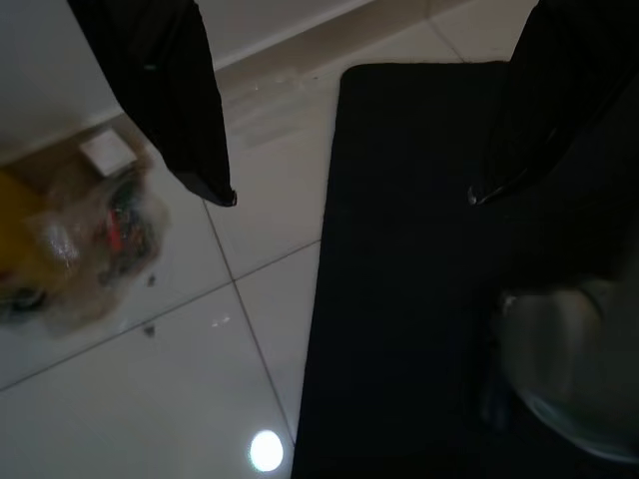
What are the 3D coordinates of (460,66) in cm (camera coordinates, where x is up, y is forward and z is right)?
(38.3, 82.4, 29.5)

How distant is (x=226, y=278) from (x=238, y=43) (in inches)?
18.46

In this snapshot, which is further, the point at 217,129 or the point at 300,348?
the point at 300,348

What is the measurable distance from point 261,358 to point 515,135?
64.1cm

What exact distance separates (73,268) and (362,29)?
2.528 feet

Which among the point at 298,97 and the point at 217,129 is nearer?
the point at 217,129

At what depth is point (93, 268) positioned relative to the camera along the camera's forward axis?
2.451 feet

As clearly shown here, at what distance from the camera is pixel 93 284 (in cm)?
75.0

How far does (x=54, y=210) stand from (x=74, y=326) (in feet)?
0.769

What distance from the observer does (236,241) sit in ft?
2.475

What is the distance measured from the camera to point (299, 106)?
0.841 metres

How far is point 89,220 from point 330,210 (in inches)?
18.71

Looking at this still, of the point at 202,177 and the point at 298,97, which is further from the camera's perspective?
the point at 298,97

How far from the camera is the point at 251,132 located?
833 mm

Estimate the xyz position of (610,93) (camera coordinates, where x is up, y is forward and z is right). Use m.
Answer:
(0.027, 0.067, 0.050)

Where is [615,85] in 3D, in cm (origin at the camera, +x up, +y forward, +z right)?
(2.7, 6.6, 4.9)

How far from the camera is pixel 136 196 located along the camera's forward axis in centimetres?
80.0

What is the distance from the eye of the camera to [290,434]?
0.624 m

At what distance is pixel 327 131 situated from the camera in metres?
0.815

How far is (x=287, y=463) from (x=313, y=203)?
0.451m

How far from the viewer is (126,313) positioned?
733 millimetres
